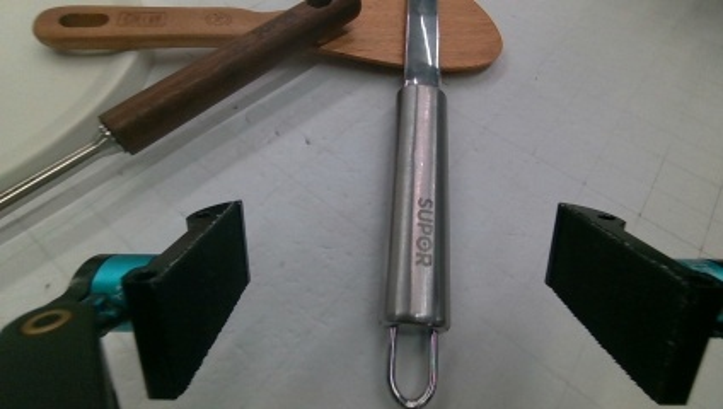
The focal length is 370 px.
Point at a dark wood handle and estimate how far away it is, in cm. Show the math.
Position in the image: (222, 72)
Edge pixels: (222, 46), (243, 84)
Apparent size = sqrt((243 - 222)**2 + (84 - 46)**2) = 43 px
True size ~ 1.7 cm
Depth = focal length * true size / apparent size = 370 * 1.7 / 43 = 14.6 cm
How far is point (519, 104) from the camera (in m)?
0.180
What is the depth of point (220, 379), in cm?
10.7
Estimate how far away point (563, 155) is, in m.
0.164
